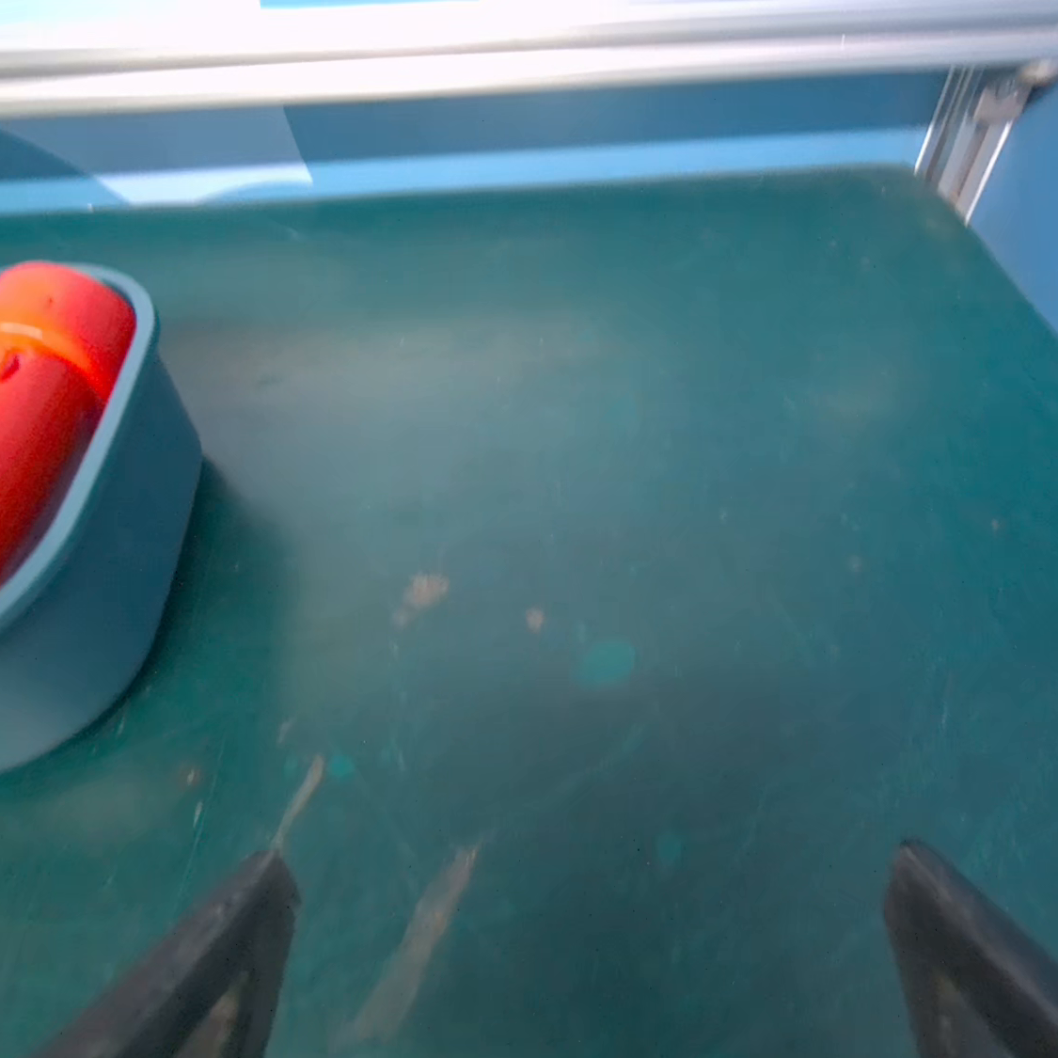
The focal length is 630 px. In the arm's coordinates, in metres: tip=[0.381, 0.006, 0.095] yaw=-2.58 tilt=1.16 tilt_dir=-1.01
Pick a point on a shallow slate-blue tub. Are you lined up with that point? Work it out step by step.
Shallow slate-blue tub: pixel (39, 660)
Where the gripper would land if it went straight down: (585, 997)
Offset right in the picture ~ -0.141 m
Offset up in the picture ~ 0.061 m
Picture right, in the arm's axes = (cos(yaw), sin(yaw)) = (cos(-2.58), sin(-2.58)) = (-0.846, -0.533)
Picture up, in the arm's axes = (-sin(yaw), cos(yaw)) = (0.533, -0.846)
Move = offset right * picture right + offset up * picture up = -0.141 * (-0.846, -0.533) + 0.061 * (0.533, -0.846) = (0.152, 0.024) m
Goal = tip + move = (0.381, 0.006) + (0.152, 0.024) = (0.533, 0.030) m
Distance to move = sqrt(0.152**2 + 0.024**2) = 0.154 m
Lined up (within 0.02 m)? 0.154 >= 0.02, so no
